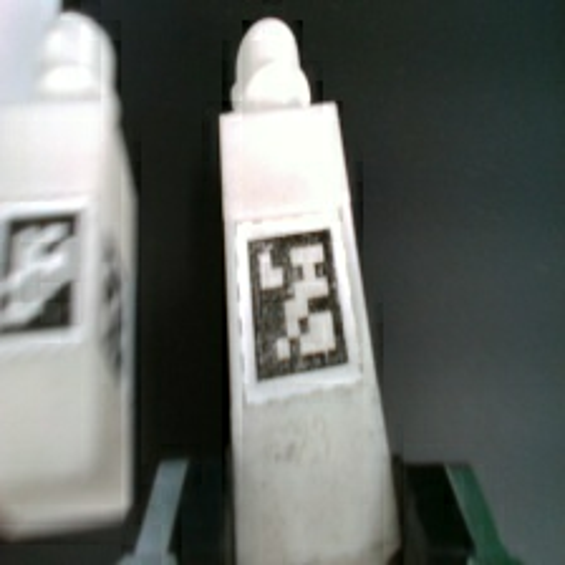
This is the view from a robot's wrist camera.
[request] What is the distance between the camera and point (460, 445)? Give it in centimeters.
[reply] It's 13cm away.
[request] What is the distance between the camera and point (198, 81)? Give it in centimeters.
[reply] It's 16cm away.
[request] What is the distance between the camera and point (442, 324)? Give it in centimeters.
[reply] It's 14cm away.
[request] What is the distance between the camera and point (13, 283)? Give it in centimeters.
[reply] It's 9cm away.
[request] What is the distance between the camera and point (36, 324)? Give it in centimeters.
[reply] It's 9cm away.
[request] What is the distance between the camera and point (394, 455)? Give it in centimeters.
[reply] It's 12cm away.
